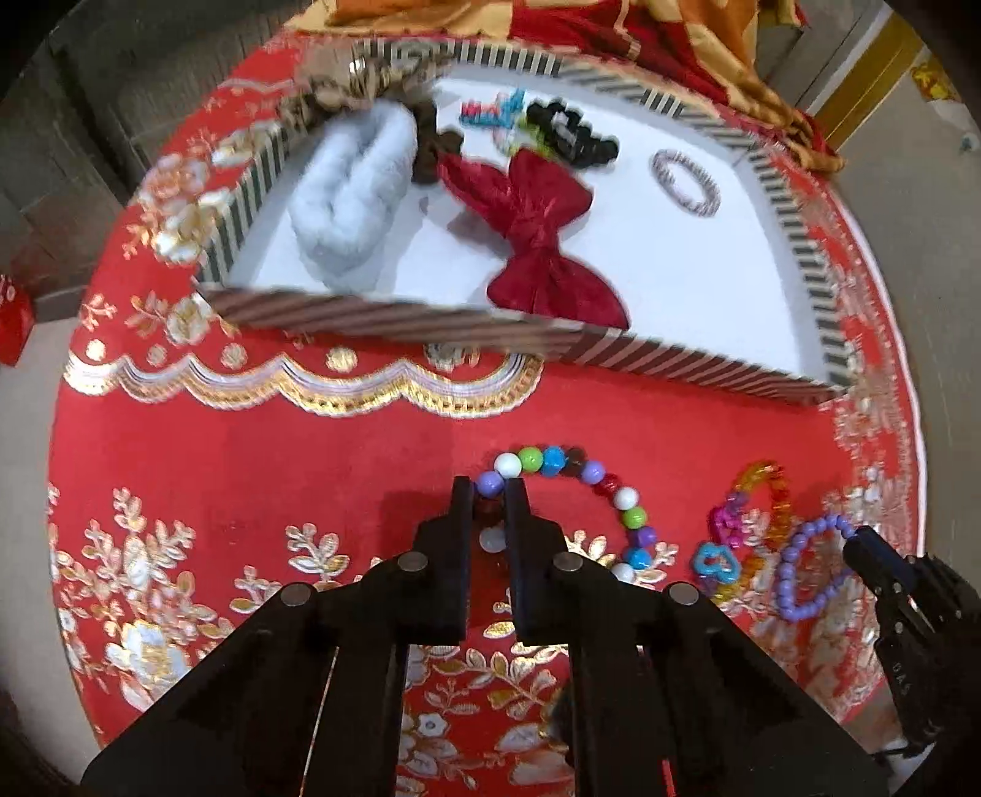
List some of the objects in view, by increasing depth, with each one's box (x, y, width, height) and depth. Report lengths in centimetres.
light blue fluffy scrunchie: [289, 101, 128, 189]; 11.3 cm
striped cardboard box: [198, 39, 652, 365]; 13.1 cm
blue hair clip: [692, 542, 49, 42]; 13.5 cm
red hair bow: [438, 148, 191, 181]; 15.0 cm
brown scrunchie: [408, 99, 56, 86]; 15.5 cm

